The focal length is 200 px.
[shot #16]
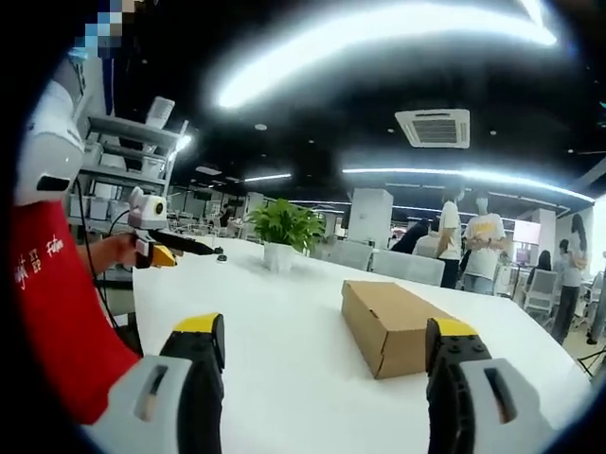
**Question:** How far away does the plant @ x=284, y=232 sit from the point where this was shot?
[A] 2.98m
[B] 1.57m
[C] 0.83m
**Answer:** C

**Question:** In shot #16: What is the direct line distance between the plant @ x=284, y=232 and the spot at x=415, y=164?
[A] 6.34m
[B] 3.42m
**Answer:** B

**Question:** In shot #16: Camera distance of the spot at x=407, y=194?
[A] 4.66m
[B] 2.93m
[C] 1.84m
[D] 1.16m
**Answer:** A

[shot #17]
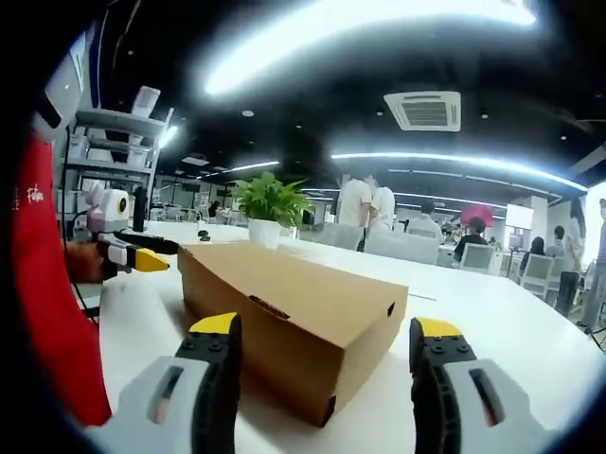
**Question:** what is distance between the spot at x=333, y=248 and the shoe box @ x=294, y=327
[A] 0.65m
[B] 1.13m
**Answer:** B

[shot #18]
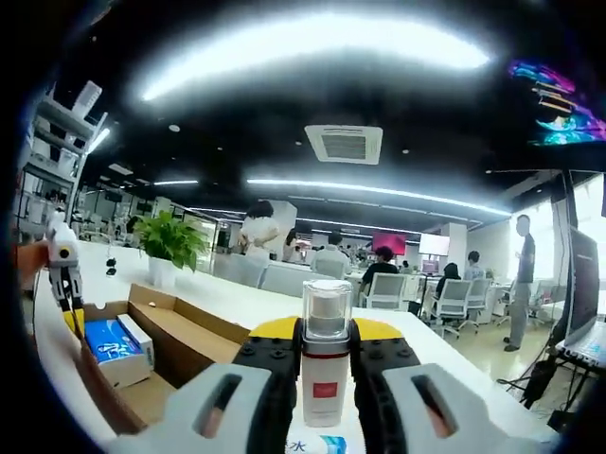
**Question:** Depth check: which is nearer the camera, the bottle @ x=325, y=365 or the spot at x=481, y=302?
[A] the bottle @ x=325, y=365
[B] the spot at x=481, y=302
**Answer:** A

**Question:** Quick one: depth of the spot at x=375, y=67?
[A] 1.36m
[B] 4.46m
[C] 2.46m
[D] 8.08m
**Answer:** A

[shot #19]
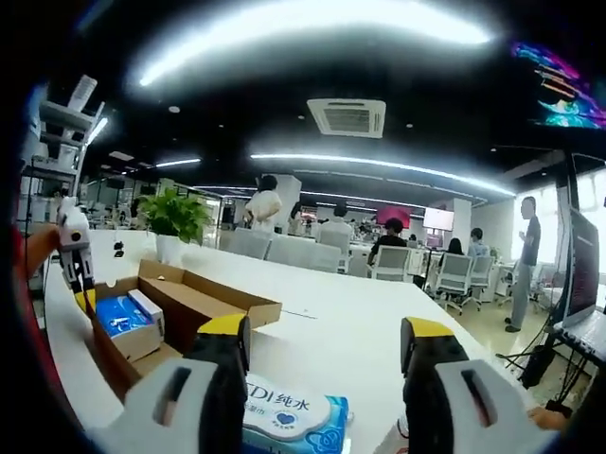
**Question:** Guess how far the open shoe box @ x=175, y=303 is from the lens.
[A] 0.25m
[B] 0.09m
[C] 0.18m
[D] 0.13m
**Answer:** A

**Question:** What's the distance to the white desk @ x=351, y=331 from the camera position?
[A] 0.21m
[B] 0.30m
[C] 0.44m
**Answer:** C

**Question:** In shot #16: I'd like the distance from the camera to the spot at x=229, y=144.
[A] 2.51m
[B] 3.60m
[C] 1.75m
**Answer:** B

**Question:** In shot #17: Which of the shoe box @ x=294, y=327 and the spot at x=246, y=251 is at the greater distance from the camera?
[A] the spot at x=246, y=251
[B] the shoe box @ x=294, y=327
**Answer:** A

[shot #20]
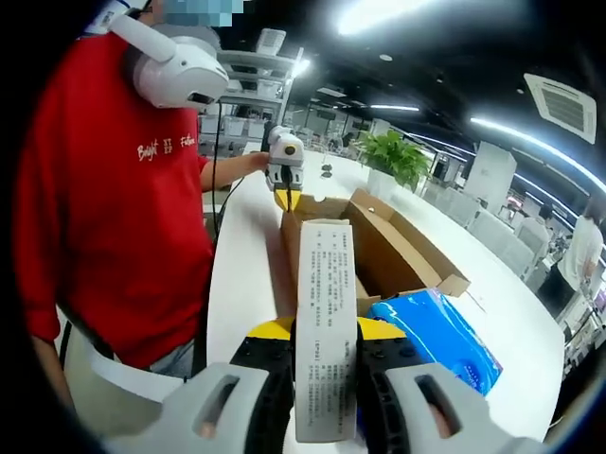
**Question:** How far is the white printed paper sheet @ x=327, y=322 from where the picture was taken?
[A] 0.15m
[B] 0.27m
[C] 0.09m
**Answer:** C

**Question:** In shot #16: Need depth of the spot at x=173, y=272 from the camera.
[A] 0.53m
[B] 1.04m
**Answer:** A

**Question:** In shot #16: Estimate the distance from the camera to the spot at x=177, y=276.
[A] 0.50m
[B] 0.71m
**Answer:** A

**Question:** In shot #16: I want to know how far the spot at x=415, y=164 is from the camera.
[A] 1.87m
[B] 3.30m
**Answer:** B

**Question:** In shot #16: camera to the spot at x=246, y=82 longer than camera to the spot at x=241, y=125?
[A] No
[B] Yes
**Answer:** A

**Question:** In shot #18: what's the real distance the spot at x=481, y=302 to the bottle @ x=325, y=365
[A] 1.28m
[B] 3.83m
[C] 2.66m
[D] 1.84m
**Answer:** B

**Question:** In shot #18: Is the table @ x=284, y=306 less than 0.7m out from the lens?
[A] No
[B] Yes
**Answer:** A

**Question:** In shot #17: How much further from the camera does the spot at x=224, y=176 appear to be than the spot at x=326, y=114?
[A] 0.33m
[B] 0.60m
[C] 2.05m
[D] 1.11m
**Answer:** C

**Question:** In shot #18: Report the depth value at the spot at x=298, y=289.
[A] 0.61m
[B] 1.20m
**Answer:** B

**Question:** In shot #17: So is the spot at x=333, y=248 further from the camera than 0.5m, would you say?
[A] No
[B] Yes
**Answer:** B

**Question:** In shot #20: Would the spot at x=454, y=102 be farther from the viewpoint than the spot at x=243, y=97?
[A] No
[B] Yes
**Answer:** B

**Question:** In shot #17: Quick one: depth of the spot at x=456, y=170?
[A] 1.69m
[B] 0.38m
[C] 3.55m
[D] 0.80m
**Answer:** C

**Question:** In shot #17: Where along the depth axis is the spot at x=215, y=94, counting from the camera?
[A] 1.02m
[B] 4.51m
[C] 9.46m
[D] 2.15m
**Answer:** D

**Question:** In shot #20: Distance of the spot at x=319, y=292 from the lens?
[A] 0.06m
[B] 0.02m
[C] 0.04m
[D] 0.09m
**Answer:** D

